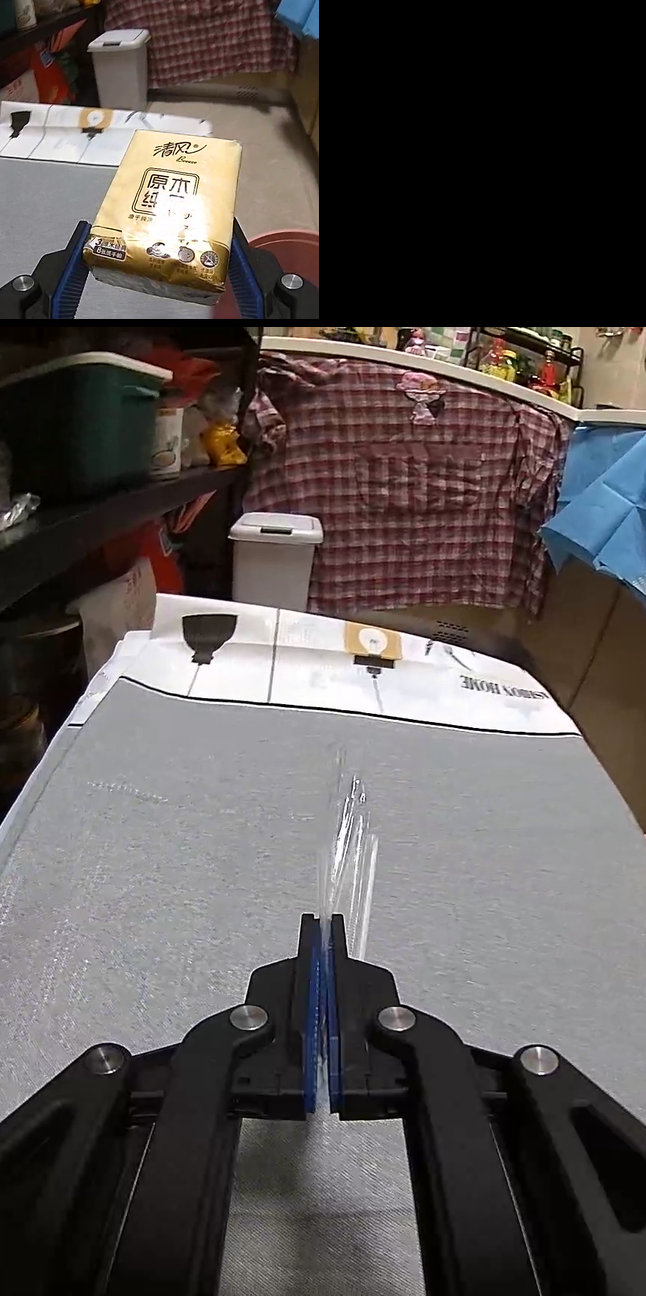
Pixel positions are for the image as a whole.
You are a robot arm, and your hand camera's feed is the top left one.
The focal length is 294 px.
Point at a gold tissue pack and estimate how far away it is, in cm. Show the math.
Pixel: (169, 211)
Edges: (104, 196), (234, 218)
Apparent span = sqrt((234 - 104)^2 + (218 - 196)^2) = 132 px
Actual span: about 5.2 cm
Distance from the camera = focal length * actual span / apparent span = 294 * 5.2 / 132 = 11.6 cm
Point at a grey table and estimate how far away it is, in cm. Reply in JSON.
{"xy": [5, 206], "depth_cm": 37.3}
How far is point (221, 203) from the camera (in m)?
0.11
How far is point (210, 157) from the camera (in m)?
0.12
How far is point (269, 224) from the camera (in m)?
0.73
